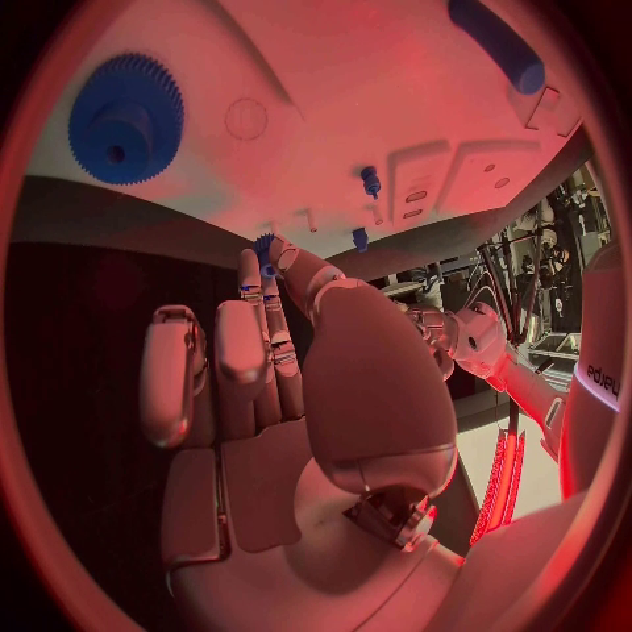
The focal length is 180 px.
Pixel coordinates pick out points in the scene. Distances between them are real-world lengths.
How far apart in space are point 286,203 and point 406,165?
0.106 meters

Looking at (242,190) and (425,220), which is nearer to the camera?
(242,190)

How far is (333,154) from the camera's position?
0.345ft

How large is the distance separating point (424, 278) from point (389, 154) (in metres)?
1.592

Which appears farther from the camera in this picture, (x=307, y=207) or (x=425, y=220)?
(x=425, y=220)

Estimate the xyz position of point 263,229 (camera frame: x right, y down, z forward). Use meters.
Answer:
(-0.050, -0.074, 0.179)

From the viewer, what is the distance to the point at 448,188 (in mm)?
136

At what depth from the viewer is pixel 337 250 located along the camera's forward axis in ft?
0.928

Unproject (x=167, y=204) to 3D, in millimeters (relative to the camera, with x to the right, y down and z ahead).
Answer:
(-109, -68, 99)

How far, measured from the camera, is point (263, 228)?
178 mm

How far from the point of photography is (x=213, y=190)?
0.107m

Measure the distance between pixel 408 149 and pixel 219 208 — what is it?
157 mm

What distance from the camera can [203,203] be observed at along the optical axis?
11.5cm

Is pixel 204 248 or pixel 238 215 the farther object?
pixel 204 248

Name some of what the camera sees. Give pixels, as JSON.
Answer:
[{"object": "blue toothed gear", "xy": [127, 120]}]

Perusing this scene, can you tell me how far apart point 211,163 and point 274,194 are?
0.186ft

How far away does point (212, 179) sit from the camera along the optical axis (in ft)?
0.321

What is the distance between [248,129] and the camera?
74 millimetres
